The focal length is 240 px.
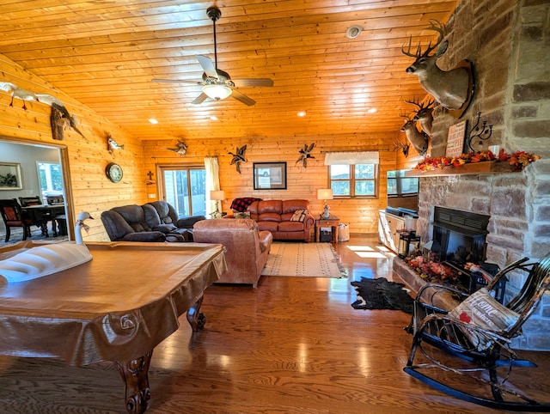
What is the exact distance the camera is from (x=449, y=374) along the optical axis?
70.4 inches

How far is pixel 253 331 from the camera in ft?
7.56

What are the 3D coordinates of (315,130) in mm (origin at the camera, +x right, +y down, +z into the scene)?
(1046, -1971, 6172)

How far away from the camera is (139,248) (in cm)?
234

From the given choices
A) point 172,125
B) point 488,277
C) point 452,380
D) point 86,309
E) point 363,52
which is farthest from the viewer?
point 172,125

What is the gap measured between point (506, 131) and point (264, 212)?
488 centimetres

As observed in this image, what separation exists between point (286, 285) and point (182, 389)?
186cm

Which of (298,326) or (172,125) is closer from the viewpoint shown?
(298,326)

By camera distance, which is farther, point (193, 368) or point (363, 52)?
point (363, 52)

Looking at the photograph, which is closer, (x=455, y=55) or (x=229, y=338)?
(x=229, y=338)

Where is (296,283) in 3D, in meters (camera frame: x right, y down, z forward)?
(0.31, 1.08, 3.42)

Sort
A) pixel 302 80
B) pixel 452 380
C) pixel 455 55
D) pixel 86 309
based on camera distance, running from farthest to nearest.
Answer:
pixel 302 80 > pixel 455 55 > pixel 452 380 > pixel 86 309

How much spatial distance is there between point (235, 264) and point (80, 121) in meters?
4.89

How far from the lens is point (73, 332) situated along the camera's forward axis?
41.5 inches

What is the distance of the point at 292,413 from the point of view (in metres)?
1.49

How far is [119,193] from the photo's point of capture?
6289mm

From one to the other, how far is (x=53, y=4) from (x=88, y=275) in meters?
3.41

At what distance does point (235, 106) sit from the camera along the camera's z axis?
514 centimetres

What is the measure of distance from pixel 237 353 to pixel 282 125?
5074 millimetres

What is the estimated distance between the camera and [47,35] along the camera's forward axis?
3414 millimetres

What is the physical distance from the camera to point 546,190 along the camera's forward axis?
1.89 meters

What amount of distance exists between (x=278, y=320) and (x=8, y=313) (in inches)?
78.6

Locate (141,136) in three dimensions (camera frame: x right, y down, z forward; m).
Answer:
(-3.80, -2.02, 6.85)
